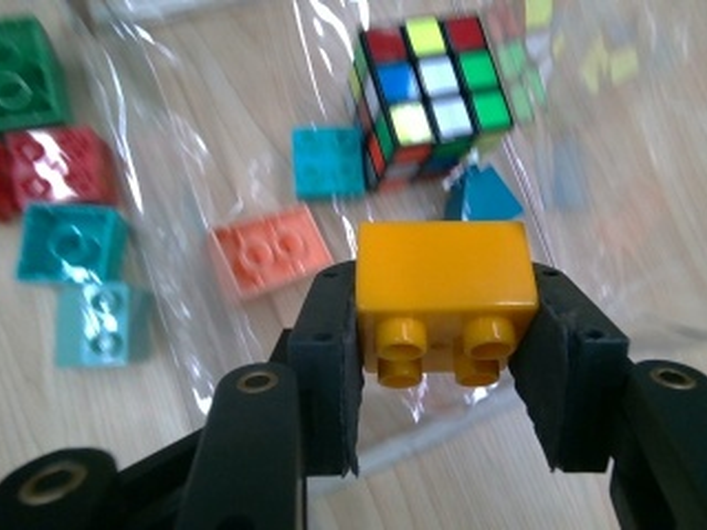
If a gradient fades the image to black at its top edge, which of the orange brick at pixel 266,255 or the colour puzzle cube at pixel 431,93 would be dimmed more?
the colour puzzle cube

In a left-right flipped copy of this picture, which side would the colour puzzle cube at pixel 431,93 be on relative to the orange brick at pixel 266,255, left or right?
left

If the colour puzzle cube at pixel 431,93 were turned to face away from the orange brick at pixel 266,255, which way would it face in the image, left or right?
right

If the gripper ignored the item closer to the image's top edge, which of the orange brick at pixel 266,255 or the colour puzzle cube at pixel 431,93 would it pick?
the orange brick

